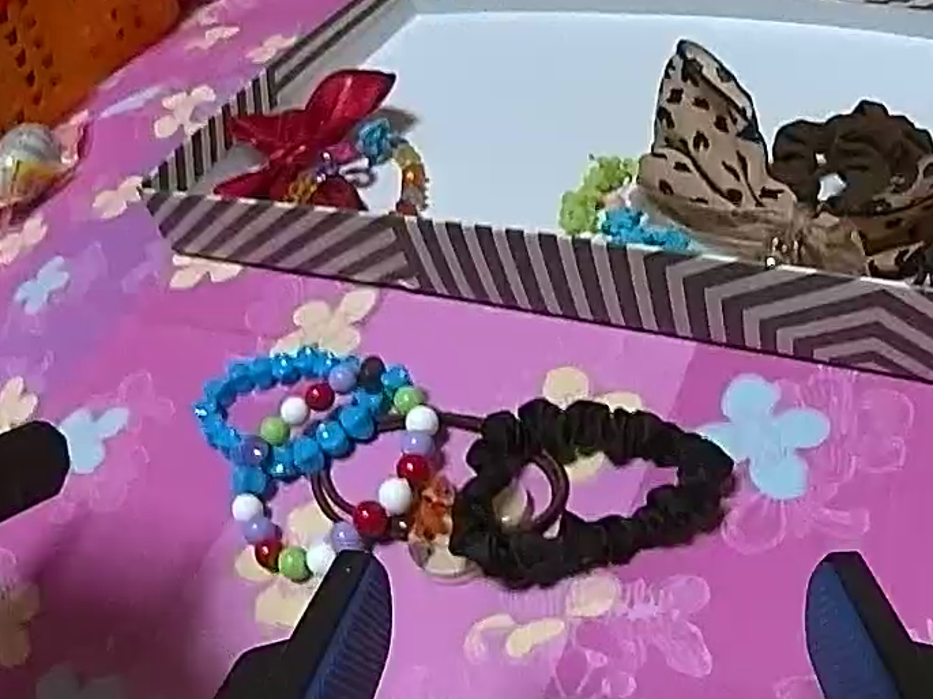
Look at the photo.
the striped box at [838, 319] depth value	0.226 m
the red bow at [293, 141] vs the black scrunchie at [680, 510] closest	the black scrunchie
